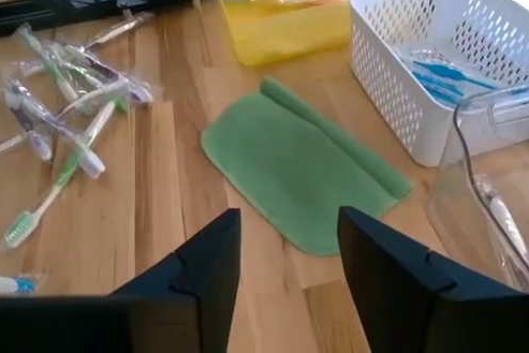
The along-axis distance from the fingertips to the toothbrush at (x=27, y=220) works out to 18.3 centimetres.
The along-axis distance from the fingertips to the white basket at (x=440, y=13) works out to 34.5 centimetres.
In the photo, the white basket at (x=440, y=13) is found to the right of the gripper.
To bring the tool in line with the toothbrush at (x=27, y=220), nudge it left.
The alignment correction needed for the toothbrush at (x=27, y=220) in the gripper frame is 22.9 centimetres left and 11.0 centimetres down.
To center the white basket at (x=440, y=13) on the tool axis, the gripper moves 19.8 centimetres right and 7.4 centimetres up.
